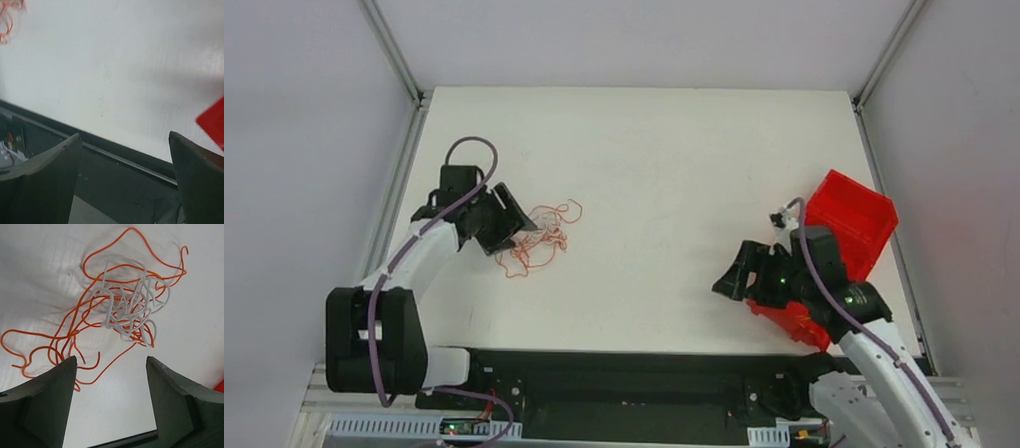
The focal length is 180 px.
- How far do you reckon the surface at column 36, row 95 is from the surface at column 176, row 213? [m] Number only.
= 0.362
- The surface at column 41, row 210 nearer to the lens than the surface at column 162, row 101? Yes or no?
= Yes
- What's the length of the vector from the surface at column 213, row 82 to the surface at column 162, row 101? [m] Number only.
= 0.067
